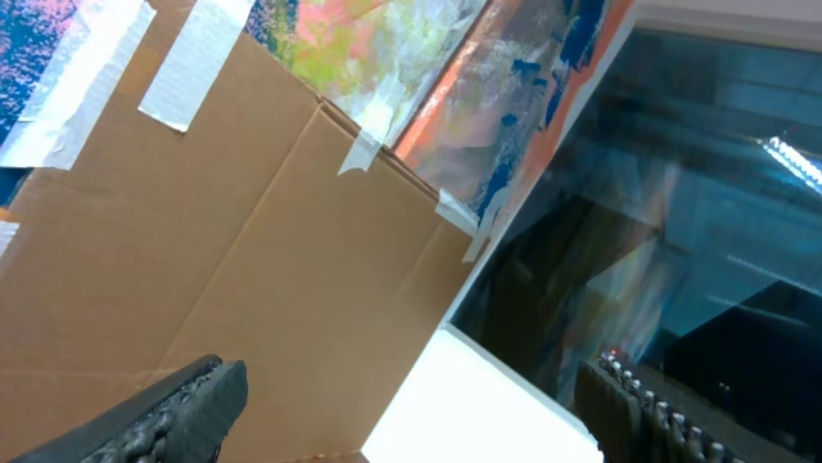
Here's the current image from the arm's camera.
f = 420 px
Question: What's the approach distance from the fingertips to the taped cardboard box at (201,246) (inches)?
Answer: 13.7 in

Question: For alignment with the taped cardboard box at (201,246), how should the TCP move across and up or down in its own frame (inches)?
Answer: 9.6 in left, then 5.9 in down

